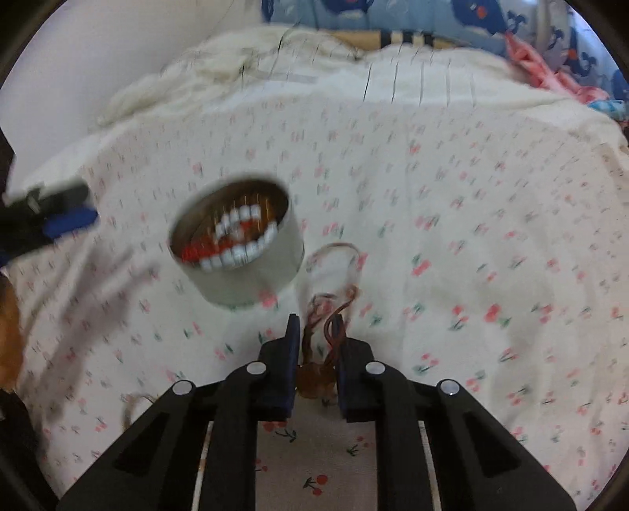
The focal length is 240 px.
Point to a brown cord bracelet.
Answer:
(314, 334)

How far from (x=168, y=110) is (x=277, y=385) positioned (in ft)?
2.378

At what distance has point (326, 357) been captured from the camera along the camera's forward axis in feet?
0.418

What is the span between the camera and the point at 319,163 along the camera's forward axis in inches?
10.05

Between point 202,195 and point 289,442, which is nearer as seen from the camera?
point 289,442

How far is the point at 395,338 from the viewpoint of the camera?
0.132 metres

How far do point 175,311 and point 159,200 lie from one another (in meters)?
0.171

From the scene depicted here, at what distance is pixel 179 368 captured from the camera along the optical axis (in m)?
0.137

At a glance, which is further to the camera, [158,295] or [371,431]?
[158,295]

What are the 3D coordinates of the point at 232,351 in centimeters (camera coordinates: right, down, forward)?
(-5.3, 5.6, 14.2)

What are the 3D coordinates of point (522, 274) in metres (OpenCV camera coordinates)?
(0.147, 0.008, 0.125)

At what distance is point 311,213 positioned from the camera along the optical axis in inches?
8.40

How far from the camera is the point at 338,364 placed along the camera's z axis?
85mm

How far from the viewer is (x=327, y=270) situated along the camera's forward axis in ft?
0.569

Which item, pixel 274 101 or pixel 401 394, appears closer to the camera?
pixel 401 394

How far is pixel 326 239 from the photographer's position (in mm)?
192

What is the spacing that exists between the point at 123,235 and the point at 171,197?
0.280 ft

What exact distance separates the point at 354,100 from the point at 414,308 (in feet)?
1.284
